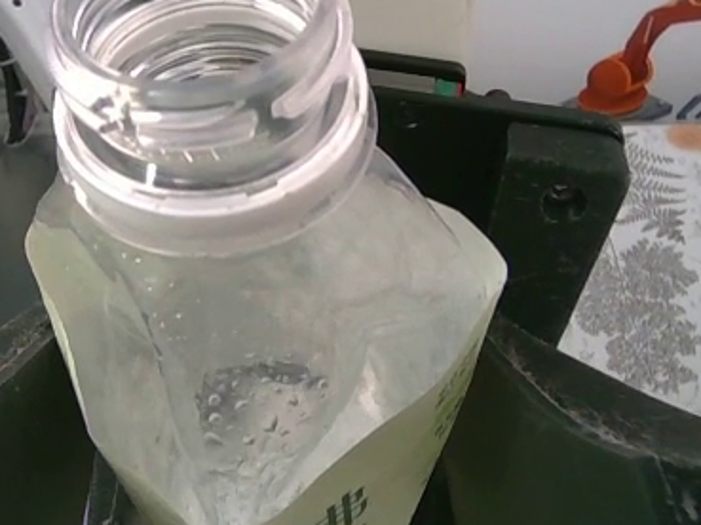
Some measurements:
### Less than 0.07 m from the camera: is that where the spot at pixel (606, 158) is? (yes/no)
no

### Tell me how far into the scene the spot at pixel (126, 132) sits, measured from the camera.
about 0.062 m

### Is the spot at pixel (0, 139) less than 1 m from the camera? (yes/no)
yes

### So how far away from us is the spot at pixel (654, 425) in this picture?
about 0.081 m

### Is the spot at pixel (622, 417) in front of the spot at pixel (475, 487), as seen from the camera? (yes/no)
yes

